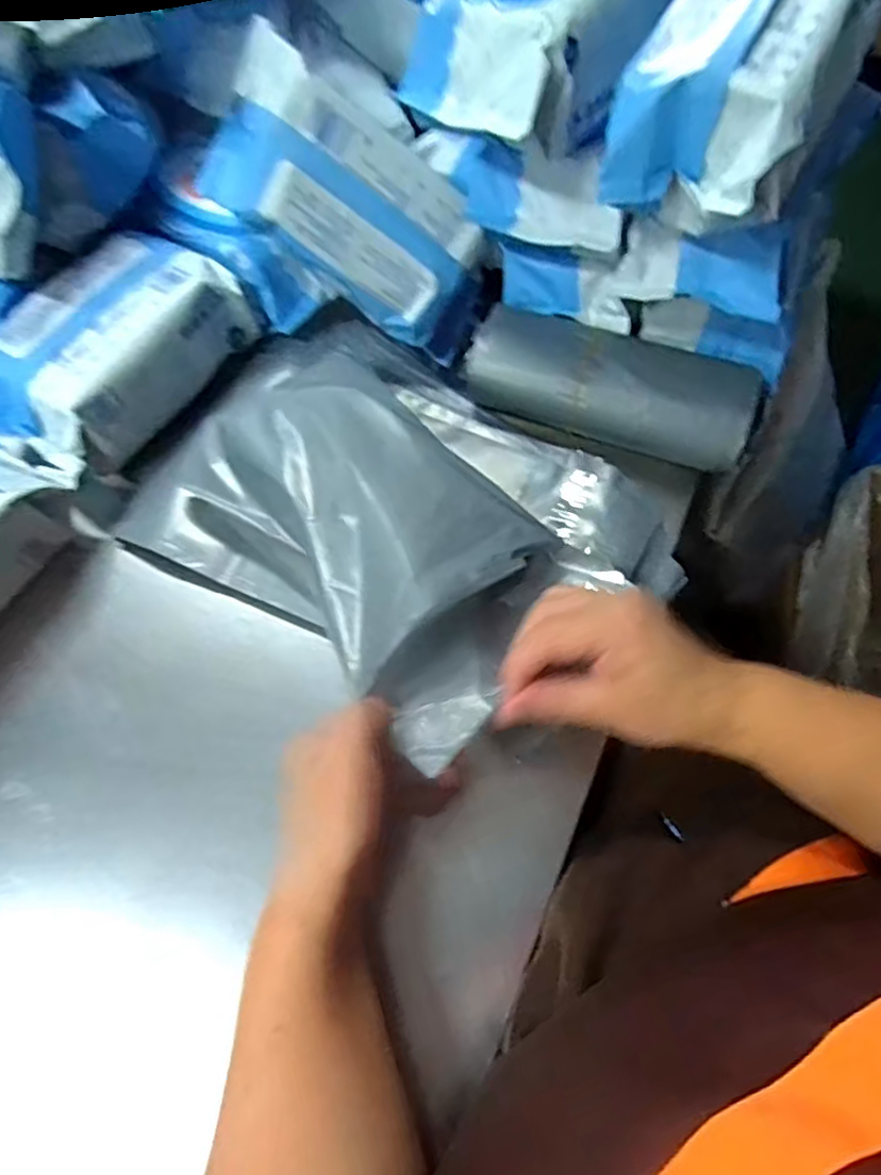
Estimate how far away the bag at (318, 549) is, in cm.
42.3
